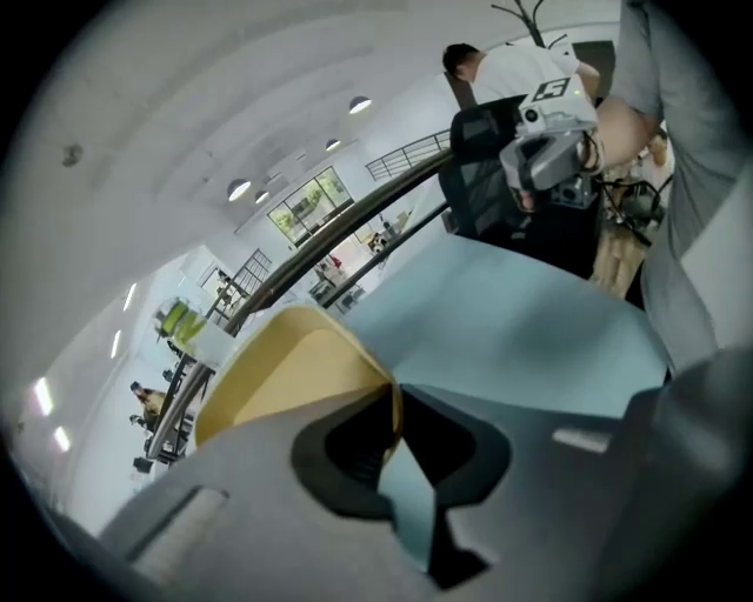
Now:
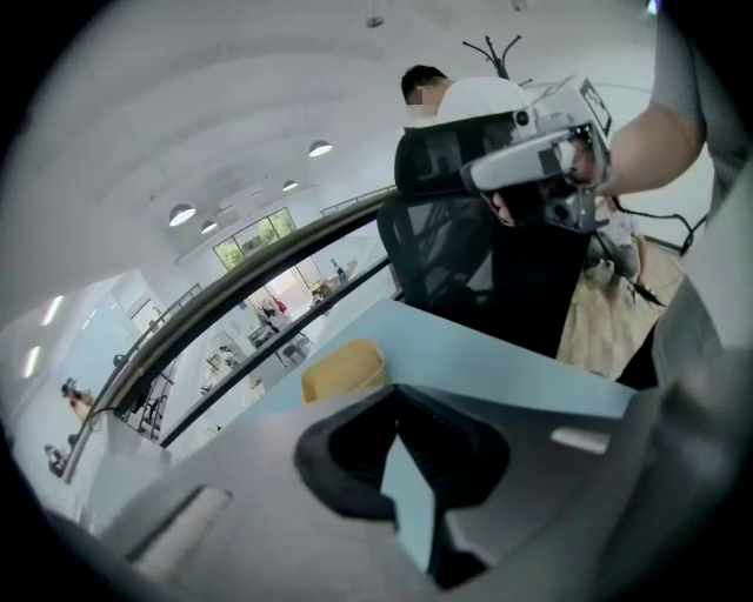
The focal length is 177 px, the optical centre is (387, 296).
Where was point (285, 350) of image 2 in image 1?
[343, 301]
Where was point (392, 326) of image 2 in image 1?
[451, 249]
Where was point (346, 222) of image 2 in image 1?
[415, 177]
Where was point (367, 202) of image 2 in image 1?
[428, 161]
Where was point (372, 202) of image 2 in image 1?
[432, 160]
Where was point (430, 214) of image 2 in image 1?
[479, 168]
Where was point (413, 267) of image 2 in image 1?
[466, 212]
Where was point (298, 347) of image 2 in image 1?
[354, 297]
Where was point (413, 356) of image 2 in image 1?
[466, 264]
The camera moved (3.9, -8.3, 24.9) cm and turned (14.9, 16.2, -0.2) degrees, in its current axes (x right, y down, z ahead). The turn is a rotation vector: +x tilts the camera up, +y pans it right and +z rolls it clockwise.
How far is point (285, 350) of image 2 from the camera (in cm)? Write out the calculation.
In image 1: (343, 301)
Lens distortion: too large to triangulate
Estimated depth ≈ 543.6 cm
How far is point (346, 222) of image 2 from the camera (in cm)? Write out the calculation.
In image 1: (415, 177)
Lens distortion: too large to triangulate
Estimated depth ≈ 50.4 cm
